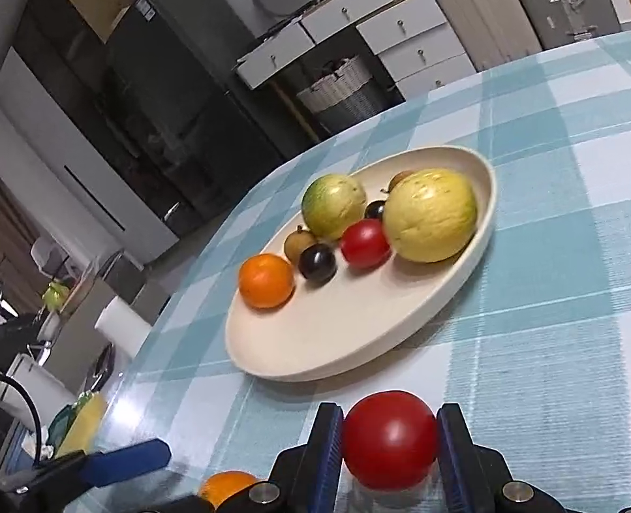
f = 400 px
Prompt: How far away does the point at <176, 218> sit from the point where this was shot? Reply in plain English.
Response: Its depth is about 336 centimeters.

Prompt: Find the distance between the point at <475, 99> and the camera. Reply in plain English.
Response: Depth: 40 centimeters.

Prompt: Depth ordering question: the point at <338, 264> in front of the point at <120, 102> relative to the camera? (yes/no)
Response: yes

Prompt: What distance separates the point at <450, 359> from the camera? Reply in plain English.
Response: The camera is 17 centimeters from the point at <450, 359>.

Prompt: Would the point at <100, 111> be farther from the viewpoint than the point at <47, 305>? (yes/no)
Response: yes

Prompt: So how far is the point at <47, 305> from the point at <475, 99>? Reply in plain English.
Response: ~163 centimeters

